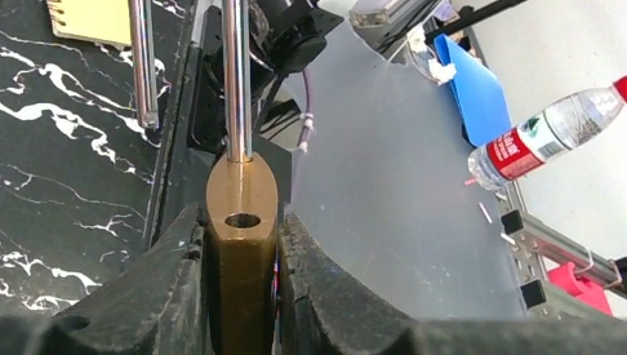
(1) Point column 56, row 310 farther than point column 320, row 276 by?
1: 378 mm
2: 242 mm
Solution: 2: 242 mm
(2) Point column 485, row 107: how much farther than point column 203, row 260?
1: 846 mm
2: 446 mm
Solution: 1: 846 mm
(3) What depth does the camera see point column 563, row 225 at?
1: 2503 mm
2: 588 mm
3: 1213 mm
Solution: 1: 2503 mm
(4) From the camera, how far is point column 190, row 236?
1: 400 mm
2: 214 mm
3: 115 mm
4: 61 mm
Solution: 3: 115 mm
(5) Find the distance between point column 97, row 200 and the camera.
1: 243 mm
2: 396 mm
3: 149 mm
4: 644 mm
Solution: 2: 396 mm
